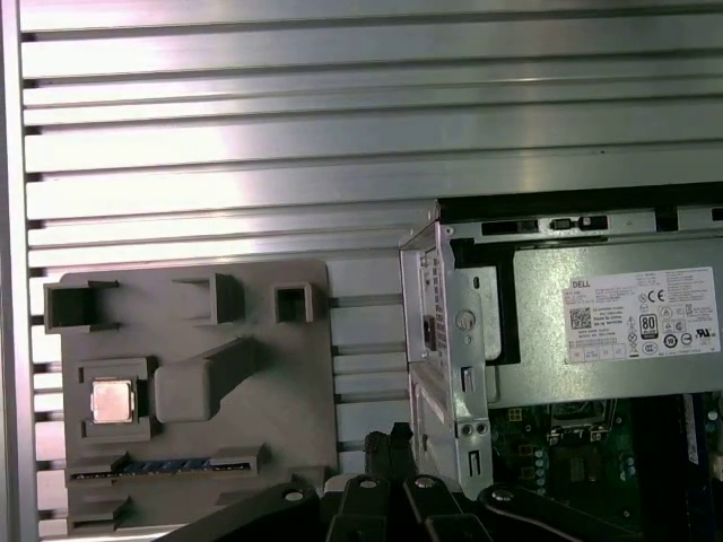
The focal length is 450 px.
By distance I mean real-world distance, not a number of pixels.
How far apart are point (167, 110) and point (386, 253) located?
224 millimetres

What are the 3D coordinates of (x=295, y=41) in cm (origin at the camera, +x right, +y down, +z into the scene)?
(-5.6, -20.4, 38.3)

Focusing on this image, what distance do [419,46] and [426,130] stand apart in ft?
0.24

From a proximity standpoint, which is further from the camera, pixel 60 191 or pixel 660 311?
pixel 60 191

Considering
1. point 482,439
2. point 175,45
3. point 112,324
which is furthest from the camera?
point 175,45

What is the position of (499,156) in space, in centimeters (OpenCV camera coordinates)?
(12.0, -10.4, 38.4)

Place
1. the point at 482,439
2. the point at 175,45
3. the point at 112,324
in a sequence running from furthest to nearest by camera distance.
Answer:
the point at 175,45 → the point at 112,324 → the point at 482,439

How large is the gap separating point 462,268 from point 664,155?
0.30 metres

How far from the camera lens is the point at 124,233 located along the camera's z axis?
14.82 inches

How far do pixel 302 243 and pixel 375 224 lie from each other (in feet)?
0.21

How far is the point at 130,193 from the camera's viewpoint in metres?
0.38

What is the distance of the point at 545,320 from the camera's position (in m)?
0.22

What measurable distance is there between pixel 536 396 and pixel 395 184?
22.0 cm

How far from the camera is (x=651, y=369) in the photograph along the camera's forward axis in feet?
0.72

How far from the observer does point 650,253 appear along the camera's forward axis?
8.69 inches

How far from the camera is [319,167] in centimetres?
38.1

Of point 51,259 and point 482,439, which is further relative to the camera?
point 51,259

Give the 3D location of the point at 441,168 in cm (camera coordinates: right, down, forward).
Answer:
(6.9, -9.3, 38.3)

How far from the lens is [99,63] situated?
38.0cm

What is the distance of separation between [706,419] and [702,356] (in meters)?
0.19

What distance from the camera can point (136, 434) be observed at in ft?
1.16

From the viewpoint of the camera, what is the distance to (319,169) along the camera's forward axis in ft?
1.25

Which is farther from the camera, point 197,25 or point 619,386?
point 197,25
